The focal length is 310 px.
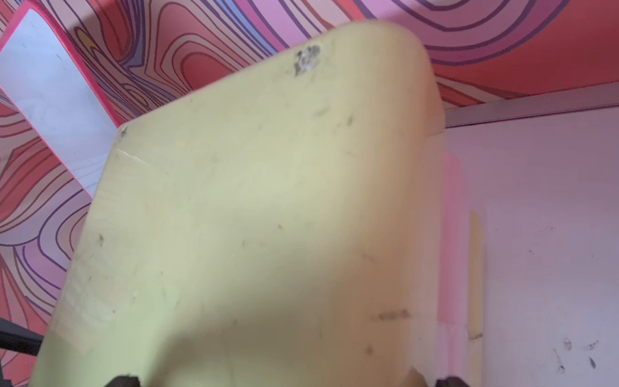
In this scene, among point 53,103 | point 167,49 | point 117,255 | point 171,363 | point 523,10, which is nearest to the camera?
point 171,363

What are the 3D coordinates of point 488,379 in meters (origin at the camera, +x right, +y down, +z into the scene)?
(0.134, 0.131, 0.228)

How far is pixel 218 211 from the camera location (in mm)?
111

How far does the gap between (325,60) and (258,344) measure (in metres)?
0.09

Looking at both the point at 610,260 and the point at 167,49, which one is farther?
the point at 167,49

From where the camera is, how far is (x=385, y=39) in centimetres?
10.2

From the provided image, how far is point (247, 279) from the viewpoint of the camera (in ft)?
0.30

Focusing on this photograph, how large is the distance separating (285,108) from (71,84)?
0.935 feet

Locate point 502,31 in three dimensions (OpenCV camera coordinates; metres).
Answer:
(0.158, -0.122, 0.272)

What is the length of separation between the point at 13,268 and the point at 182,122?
0.70 meters

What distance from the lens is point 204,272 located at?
0.10 meters

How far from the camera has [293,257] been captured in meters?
0.09

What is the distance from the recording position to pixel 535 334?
0.23 metres

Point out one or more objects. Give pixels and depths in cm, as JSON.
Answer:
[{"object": "chest", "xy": [248, 231], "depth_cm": 9.9}]

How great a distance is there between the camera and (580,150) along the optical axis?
10.40 inches

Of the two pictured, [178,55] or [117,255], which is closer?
[117,255]

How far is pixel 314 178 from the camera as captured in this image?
9.2 cm

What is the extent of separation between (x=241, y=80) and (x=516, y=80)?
0.925 ft
